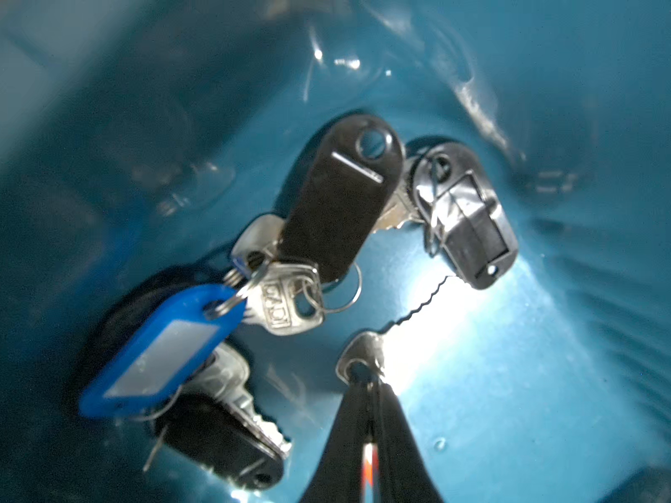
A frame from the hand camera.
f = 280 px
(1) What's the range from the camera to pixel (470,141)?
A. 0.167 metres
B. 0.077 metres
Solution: B
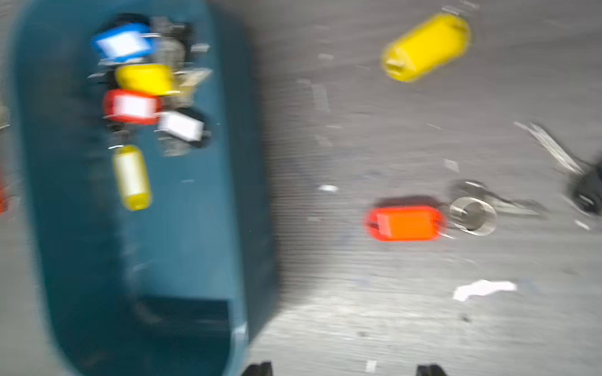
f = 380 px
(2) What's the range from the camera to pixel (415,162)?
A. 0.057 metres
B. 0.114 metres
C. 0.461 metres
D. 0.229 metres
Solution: D
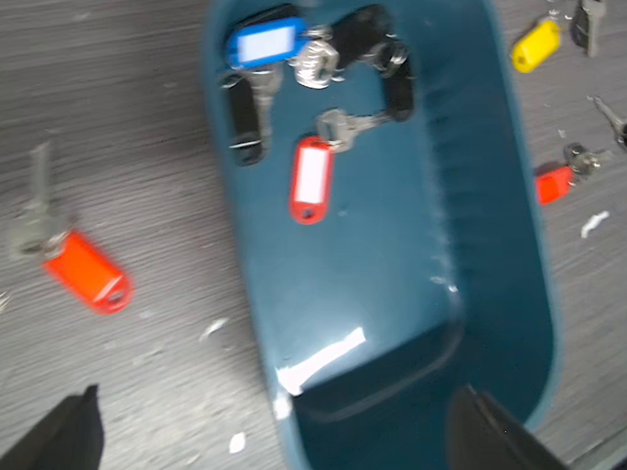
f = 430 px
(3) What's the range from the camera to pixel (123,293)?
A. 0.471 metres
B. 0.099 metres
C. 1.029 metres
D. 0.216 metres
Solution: D
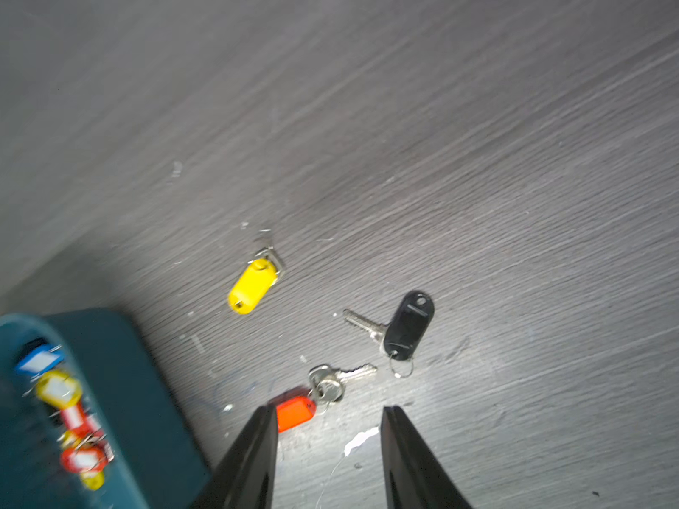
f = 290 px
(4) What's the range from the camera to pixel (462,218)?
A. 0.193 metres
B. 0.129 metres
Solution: A
